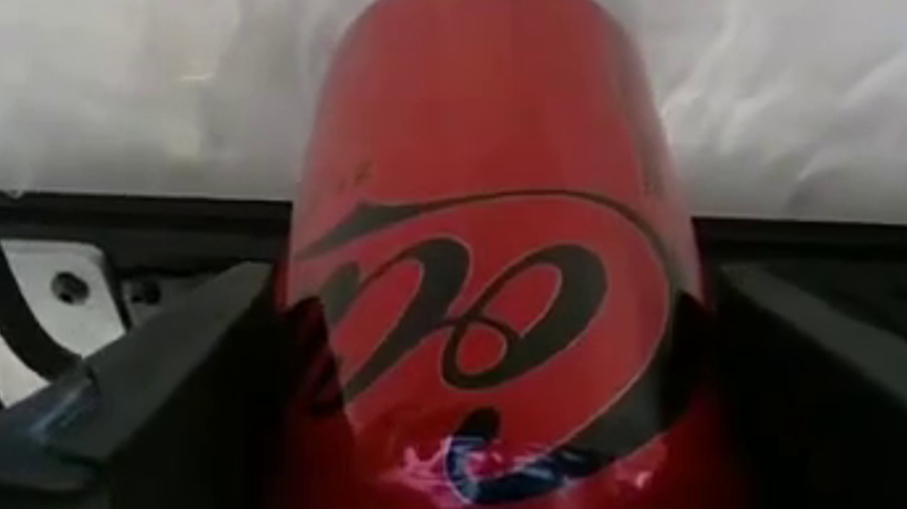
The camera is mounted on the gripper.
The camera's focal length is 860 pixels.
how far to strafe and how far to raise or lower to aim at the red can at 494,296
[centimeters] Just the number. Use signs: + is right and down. (0.1, -1.2)
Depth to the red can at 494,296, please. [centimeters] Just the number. 8.8
